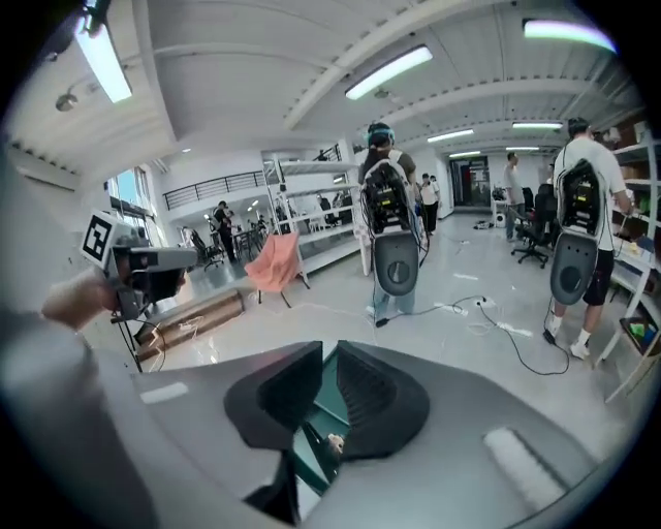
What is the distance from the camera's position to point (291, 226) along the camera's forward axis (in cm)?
224.8

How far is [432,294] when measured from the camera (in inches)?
60.77

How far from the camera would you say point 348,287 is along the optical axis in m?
2.139

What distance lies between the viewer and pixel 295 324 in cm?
162.6

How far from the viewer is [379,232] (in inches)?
40.16

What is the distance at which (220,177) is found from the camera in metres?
5.559

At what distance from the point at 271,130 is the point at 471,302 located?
384.8 cm

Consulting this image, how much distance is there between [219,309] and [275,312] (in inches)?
37.73

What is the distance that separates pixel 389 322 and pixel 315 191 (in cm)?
247.0

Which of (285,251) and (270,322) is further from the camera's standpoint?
(285,251)

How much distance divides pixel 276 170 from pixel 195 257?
2.272m

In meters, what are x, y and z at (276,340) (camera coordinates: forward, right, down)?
(1.454, -0.549, 0.777)

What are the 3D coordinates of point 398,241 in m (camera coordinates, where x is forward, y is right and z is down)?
(0.989, 0.457, -0.156)

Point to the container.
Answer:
(328, 398)

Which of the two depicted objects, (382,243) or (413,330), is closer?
(382,243)

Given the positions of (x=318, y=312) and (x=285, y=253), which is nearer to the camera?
(x=318, y=312)

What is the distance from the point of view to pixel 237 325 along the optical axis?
1788mm

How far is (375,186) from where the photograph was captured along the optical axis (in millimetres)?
834
